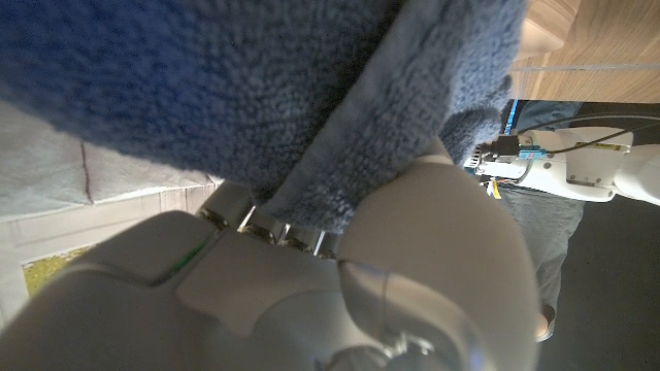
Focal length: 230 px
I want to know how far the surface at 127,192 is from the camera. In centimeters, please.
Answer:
approx. 40.5 cm
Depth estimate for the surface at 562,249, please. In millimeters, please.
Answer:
approx. 1041 mm
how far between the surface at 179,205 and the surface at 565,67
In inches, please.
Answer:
approx. 31.7 in
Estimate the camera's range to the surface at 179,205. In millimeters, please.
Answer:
approx. 488 mm
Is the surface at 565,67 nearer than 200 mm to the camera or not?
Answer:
nope
